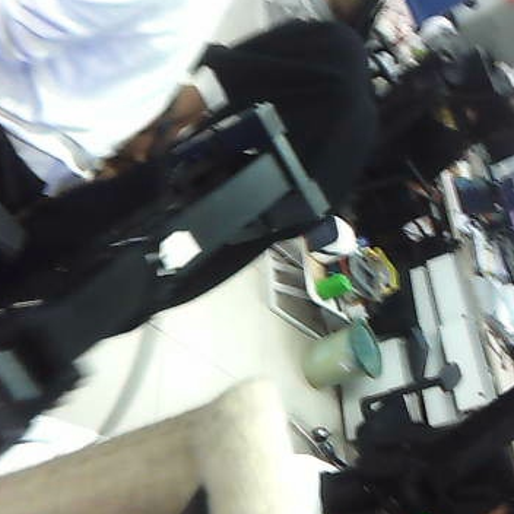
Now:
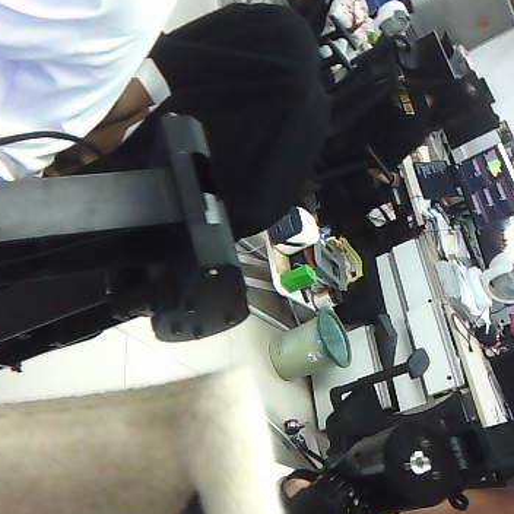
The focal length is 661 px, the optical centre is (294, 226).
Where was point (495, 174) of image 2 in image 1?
out of view
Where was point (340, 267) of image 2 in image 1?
[375, 278]
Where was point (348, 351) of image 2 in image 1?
[379, 362]
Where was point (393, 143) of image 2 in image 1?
[433, 156]
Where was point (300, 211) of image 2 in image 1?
[337, 220]
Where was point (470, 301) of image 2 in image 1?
[505, 318]
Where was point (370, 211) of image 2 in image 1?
[405, 223]
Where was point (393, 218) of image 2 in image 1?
[429, 231]
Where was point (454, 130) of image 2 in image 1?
[495, 146]
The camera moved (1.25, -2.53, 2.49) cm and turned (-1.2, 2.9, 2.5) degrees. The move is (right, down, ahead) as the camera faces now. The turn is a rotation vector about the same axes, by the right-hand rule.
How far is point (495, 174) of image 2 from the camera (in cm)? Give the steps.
Match in image 1: out of view, so can't triangulate
Depth by eye ≈ 348.3 cm
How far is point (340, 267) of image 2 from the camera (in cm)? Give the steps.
Match in image 1: (375, 278)
Lens distortion: small
Without the rotation = (375, 278) rotated by (1.2, -2.9, -2.5) degrees = (343, 261)
Shift in y = 261 - 267 = -6 px, too small to triangulate
Depth by eye ≈ 294.0 cm
